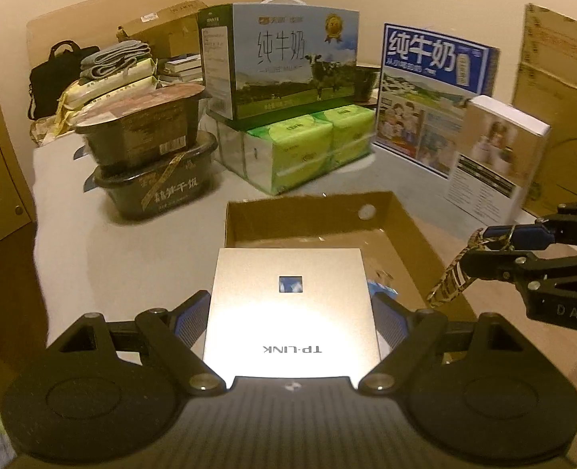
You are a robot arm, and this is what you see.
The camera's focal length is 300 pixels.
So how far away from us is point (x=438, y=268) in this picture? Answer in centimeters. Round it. around 28cm
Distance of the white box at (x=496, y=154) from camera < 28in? yes
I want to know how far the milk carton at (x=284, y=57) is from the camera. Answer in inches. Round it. around 16in
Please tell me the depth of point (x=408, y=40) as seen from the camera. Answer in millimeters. around 449mm
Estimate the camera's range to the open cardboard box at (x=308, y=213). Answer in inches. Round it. around 15in
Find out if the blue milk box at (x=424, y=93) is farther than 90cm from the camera no
